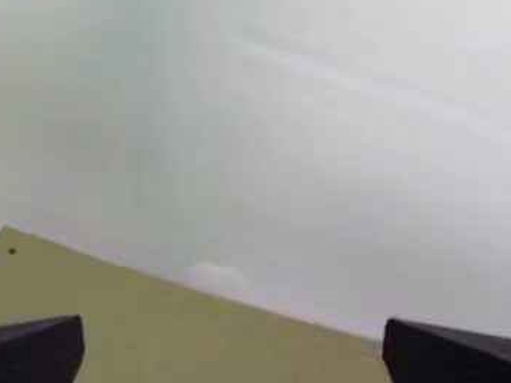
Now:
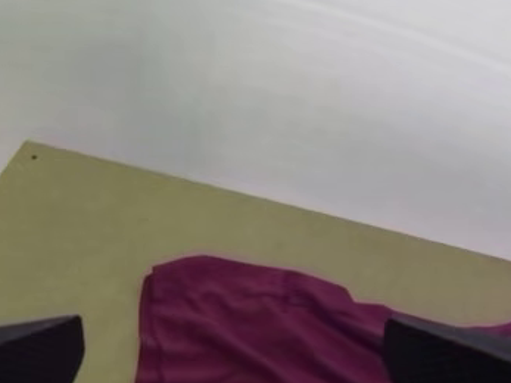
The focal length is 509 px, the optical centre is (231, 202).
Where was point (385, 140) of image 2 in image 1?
[429, 254]
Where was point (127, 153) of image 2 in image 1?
[123, 244]
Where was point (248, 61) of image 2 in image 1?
[273, 157]
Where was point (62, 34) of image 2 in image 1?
[45, 106]
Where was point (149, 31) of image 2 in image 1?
[151, 113]
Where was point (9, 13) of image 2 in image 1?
out of view
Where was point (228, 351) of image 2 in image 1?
out of view
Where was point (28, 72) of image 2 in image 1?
[7, 145]
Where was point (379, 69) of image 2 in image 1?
[434, 177]
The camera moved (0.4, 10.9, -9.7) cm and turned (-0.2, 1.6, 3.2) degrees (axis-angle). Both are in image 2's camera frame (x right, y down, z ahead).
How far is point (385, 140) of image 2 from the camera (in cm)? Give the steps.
Match in image 1: (429, 254)
Lens distortion: too large to triangulate
Estimated depth: about 56.5 cm
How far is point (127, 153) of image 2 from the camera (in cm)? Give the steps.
Match in image 1: (123, 244)
Lens distortion: small
Without the rotation = (123, 244) rotated by (0.2, -1.6, -3.2) degrees = (111, 249)
Disparity in y = 249 - 153 = 96 px
Pixels from centre = 249 - 202 = 47 px
Depth = (focal length * move down - pixels from centre * move ahead) / disparity = (509 * 10.9 - 47 * (-9.7)) / 96 = (5548.1 - (-455.9)) / 96 = 6004 / 96 = 62.5 cm
